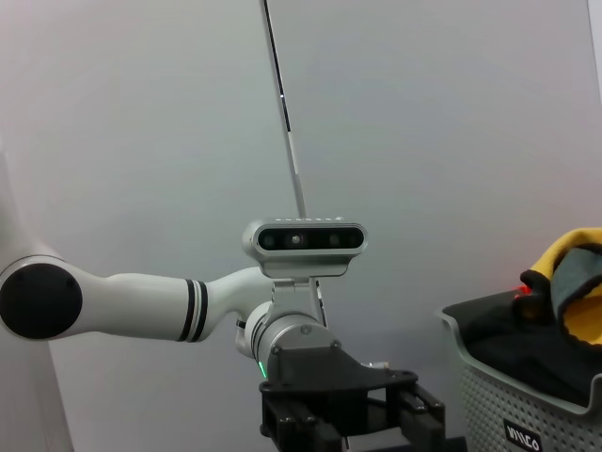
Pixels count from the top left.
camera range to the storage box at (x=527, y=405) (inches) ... 19.1
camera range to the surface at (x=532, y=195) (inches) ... 28.9
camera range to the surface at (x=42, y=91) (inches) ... 28.7
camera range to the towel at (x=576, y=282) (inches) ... 17.1
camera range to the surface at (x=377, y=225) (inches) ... 28.8
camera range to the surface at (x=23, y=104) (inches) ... 28.7
